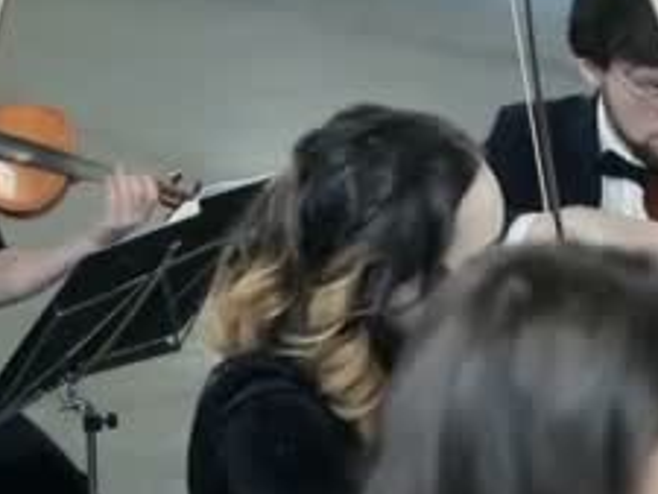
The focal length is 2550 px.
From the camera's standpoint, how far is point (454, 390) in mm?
1544

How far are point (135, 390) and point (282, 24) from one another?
3.38 m

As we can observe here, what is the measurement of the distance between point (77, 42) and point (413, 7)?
1.26m

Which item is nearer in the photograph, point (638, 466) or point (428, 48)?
point (638, 466)

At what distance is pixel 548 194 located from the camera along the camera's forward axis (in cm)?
293

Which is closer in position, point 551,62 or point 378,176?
point 378,176

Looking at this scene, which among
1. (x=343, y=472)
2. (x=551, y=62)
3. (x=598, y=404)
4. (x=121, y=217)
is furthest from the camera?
(x=551, y=62)

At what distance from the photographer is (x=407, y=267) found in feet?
7.50

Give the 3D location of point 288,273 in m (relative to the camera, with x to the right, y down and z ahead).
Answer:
(-0.04, 0.02, 2.31)

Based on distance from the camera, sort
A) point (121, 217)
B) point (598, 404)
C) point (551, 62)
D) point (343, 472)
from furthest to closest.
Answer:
1. point (551, 62)
2. point (121, 217)
3. point (343, 472)
4. point (598, 404)

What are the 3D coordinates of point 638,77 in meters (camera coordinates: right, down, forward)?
(0.36, -0.20, 3.03)

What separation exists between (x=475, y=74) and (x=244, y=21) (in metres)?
1.05

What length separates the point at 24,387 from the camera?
2595mm

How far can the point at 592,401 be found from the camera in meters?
1.53

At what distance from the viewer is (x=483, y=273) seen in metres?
1.62

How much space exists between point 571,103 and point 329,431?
105cm

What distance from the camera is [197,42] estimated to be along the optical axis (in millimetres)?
7534

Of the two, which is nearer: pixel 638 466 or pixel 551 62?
pixel 638 466

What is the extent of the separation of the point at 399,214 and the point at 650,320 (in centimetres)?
71

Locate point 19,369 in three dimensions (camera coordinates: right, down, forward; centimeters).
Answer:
(-31, 12, 256)

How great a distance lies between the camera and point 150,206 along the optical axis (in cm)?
324

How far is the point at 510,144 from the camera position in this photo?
3140 mm

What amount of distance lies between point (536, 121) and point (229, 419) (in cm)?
79
